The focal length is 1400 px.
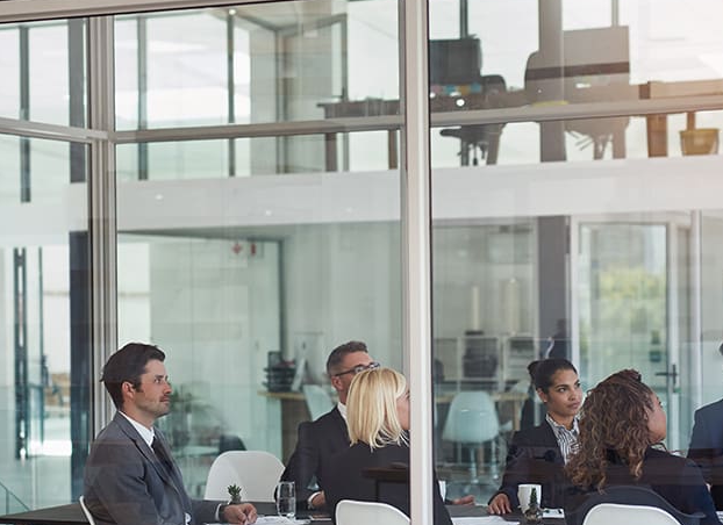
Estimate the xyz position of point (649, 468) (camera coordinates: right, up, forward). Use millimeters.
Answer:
(888, -636, 4285)

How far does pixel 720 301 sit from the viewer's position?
4.88 metres

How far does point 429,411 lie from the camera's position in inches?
166

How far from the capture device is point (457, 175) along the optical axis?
4327mm

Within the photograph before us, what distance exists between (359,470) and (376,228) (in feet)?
2.50

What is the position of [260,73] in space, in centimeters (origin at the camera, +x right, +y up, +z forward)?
(-32, 59, 446)

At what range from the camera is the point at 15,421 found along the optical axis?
5265 millimetres

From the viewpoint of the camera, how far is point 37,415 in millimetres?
5198

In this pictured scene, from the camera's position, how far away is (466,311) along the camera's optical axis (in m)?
4.40

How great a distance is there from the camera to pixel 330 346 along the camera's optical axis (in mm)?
4324

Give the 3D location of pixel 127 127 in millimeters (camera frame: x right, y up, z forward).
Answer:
(-773, 446, 4682)

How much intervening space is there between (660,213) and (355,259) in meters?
1.22

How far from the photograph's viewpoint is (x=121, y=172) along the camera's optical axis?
4.71 metres

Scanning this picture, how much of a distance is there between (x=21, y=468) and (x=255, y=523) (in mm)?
1164

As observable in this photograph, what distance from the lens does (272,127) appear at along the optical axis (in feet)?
14.5

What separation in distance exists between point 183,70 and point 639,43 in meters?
1.47

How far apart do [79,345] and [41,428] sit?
457 mm

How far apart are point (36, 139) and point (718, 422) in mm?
2520
